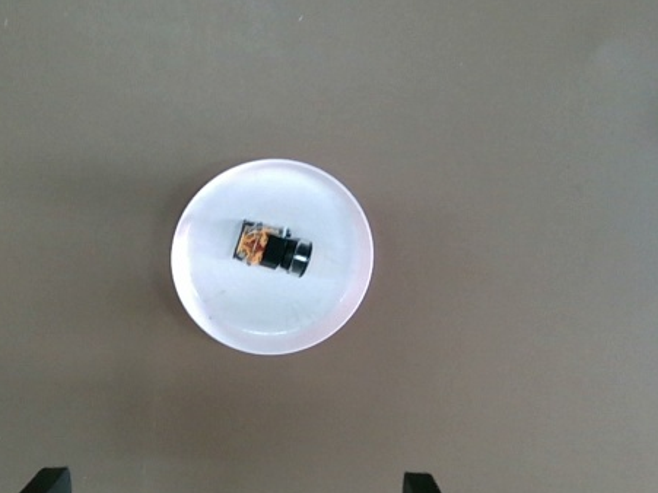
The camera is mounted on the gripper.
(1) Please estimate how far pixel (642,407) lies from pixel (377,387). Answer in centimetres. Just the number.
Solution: 30.7
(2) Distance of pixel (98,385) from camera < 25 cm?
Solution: No.
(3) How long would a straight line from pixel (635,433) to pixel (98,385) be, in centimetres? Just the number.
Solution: 59.0
